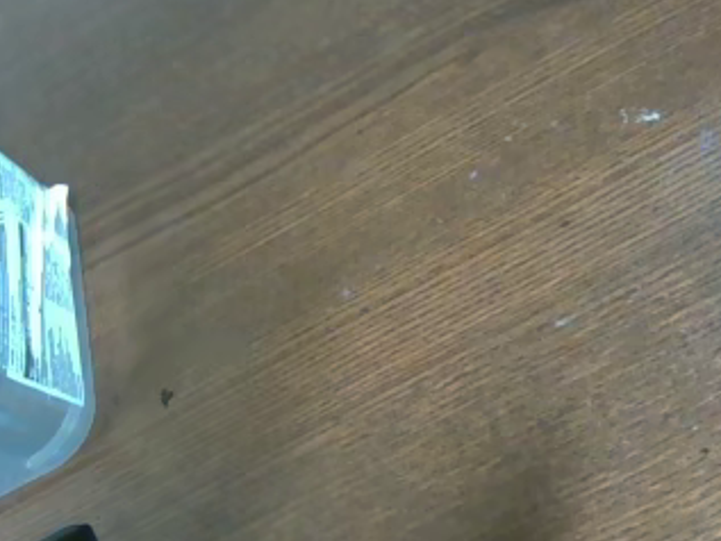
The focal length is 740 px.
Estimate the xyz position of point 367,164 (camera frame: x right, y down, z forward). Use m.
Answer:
(0.003, -0.036, 0.260)

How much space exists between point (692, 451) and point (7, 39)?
0.36 metres

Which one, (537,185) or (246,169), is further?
(246,169)

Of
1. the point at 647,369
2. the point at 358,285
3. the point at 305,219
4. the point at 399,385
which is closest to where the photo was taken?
the point at 647,369

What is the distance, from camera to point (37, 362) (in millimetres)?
242

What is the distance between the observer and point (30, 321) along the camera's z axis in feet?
0.81

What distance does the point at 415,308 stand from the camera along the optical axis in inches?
8.92

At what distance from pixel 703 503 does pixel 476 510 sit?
0.190ft

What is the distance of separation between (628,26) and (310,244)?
130 mm

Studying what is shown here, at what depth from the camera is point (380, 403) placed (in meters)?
0.22

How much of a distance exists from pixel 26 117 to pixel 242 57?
0.358ft

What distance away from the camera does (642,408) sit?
0.607 feet

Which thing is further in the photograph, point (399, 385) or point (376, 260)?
point (376, 260)

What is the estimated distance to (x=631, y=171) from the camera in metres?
0.22

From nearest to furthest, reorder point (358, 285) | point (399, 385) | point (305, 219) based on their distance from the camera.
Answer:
1. point (399, 385)
2. point (358, 285)
3. point (305, 219)

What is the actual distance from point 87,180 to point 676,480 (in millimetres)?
250

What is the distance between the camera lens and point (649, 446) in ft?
0.59

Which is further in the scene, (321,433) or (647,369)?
(321,433)

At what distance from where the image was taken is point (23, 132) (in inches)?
13.64

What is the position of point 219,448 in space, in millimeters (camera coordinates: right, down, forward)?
(-43, 55, 233)

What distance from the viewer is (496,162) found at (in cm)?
23.8

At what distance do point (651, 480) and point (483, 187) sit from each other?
10.5cm

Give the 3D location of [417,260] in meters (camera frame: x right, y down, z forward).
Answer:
(0.019, -0.003, 0.234)
